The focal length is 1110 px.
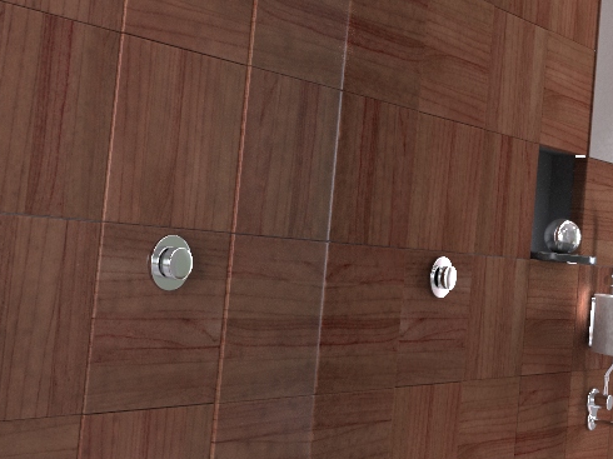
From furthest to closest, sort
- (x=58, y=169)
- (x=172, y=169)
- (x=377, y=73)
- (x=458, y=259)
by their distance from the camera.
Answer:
(x=377, y=73)
(x=458, y=259)
(x=172, y=169)
(x=58, y=169)

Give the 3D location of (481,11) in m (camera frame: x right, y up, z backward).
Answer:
(0.34, 0.42, -2.12)

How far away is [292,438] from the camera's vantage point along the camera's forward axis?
2.26m

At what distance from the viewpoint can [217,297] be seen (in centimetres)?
207

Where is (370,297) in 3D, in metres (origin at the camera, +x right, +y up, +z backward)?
(0.13, -0.14, -2.24)

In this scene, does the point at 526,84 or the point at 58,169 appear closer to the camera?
the point at 58,169

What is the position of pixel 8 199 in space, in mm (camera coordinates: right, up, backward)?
(-455, 46, -1691)

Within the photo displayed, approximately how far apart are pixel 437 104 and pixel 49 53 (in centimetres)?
79

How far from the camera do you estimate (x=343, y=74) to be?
7.59 feet

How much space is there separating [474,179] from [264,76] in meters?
0.45

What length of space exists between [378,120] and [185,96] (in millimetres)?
464

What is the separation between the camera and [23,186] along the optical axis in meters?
1.71

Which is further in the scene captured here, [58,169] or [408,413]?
[408,413]

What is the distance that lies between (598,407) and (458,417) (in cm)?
28

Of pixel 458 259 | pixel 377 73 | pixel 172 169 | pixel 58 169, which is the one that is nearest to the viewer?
pixel 58 169

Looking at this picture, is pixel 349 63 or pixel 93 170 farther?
pixel 349 63

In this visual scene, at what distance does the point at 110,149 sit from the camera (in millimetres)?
1841

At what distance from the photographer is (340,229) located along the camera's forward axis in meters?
2.30

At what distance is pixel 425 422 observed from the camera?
214 centimetres

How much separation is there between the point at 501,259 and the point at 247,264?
476 mm

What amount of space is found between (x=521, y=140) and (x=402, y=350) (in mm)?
473

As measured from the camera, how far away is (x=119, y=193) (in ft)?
6.10

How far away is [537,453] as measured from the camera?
6.56ft
